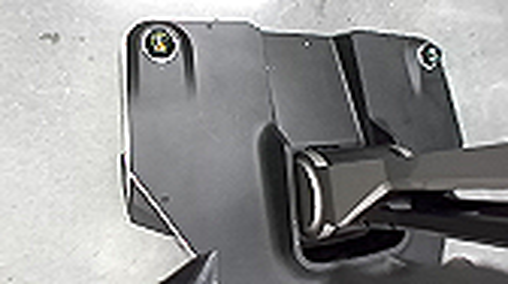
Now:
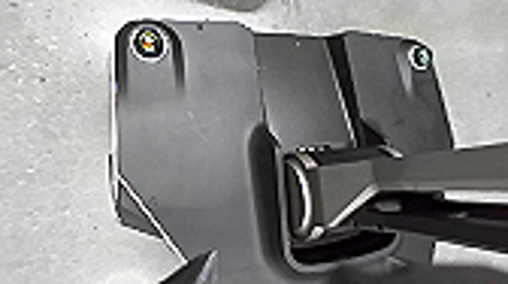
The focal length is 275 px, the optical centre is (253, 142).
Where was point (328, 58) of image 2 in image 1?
[336, 58]
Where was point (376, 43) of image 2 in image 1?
[384, 43]
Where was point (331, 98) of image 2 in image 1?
[340, 98]
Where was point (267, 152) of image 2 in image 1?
[277, 151]
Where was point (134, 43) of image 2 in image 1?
[146, 44]
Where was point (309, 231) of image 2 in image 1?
[319, 230]
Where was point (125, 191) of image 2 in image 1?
[137, 190]
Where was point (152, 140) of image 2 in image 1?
[164, 139]
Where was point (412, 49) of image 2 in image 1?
[421, 49]
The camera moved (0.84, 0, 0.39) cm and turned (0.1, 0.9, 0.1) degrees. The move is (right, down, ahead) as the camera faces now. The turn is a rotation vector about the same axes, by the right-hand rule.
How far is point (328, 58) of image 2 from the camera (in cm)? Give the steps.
Match in image 1: (336, 58)
Lens distortion: small
With the camera's turn undone = (336, 58) rotated by (-0.1, -0.9, -0.1) degrees = (331, 59)
Disparity in x = 331 - 328 = 3 px, too small to triangulate
Estimated depth: about 57.8 cm
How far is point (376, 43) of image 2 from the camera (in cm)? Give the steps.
Match in image 1: (384, 43)
Lens distortion: small
With the camera's turn undone = (384, 43) rotated by (-0.1, -0.9, -0.1) degrees = (378, 44)
Disparity in x = 378 - 376 = 2 px, too small to triangulate
Estimated depth: about 57.3 cm
